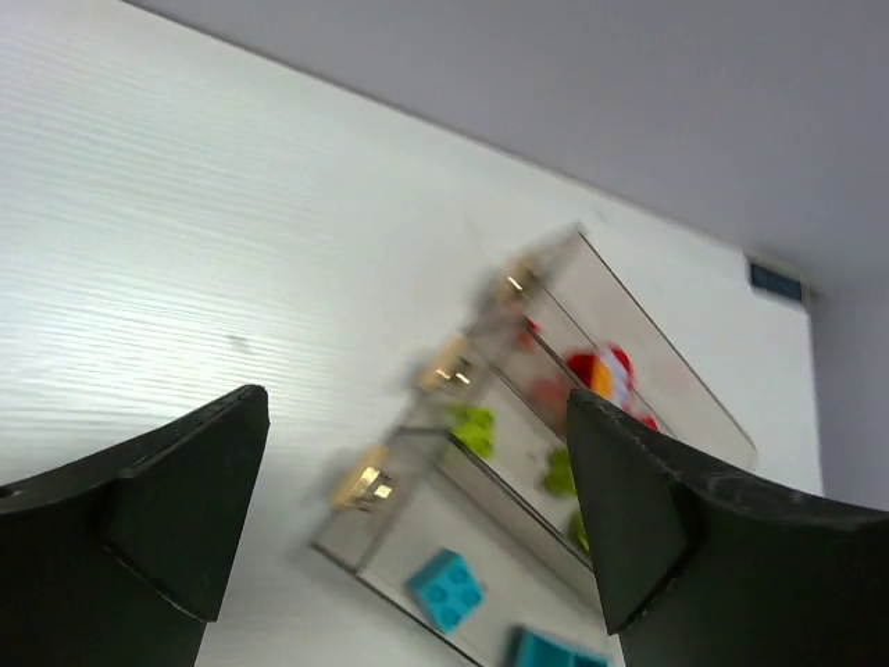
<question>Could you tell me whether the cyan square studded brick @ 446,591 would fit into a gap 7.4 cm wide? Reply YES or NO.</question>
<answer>YES</answer>
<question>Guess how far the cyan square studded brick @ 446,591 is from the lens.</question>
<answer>It's roughly 29.7 cm from the lens.</answer>
